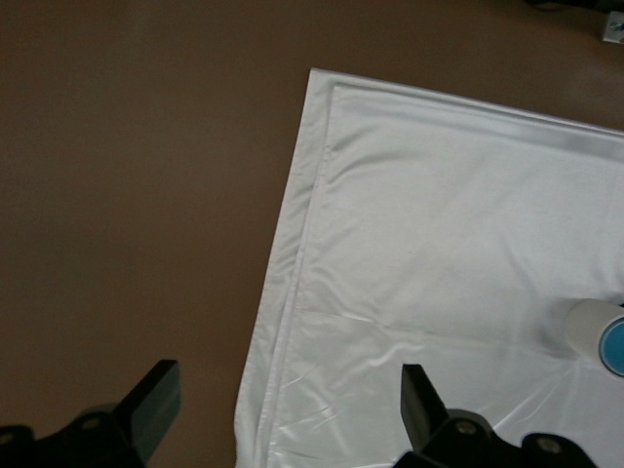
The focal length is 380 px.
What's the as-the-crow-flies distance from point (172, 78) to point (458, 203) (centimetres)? 48.9 centimetres.
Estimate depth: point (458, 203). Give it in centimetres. 57.5 centimetres.
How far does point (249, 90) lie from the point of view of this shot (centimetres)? 58.7 centimetres.
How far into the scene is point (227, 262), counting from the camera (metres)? 0.614 metres.
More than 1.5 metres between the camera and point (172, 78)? No.
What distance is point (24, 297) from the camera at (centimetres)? 64.6 centimetres.
